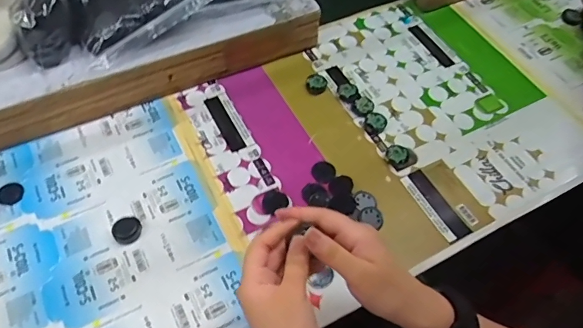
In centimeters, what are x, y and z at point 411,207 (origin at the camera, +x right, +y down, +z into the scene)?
(14.5, 5.2, 53.2)

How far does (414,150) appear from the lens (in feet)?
1.89

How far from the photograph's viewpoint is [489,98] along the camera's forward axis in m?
0.62

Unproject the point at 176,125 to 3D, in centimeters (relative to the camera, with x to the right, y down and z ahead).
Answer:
(-15.2, -5.1, 58.1)

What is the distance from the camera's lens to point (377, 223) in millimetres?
510

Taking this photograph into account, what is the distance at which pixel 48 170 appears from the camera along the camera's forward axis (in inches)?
21.08

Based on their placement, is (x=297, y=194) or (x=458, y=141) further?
(x=458, y=141)

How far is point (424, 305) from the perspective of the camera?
33.2cm

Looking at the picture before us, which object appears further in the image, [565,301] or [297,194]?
[565,301]

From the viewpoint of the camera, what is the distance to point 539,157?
575mm

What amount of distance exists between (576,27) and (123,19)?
67.7 centimetres

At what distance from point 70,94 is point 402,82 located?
1.452ft

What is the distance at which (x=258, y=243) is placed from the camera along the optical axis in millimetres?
345

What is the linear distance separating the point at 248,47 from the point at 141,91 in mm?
157

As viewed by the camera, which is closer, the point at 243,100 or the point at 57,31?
the point at 57,31

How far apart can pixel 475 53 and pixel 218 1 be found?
1.268ft

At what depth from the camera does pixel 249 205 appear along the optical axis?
1.705 ft

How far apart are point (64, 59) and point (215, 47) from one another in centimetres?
18.8

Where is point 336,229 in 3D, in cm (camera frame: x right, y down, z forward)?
(3.5, 5.1, 34.4)

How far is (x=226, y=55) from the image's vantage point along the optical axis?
604 millimetres

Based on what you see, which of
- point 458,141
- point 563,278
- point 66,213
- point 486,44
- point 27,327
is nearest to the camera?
point 27,327

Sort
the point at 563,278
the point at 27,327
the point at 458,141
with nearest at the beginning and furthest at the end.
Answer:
the point at 27,327
the point at 458,141
the point at 563,278

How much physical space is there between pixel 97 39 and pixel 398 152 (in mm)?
396
